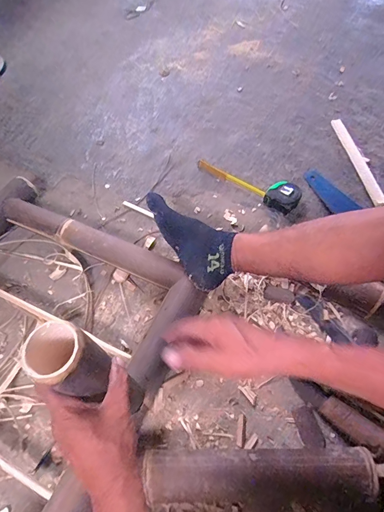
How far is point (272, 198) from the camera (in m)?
0.859
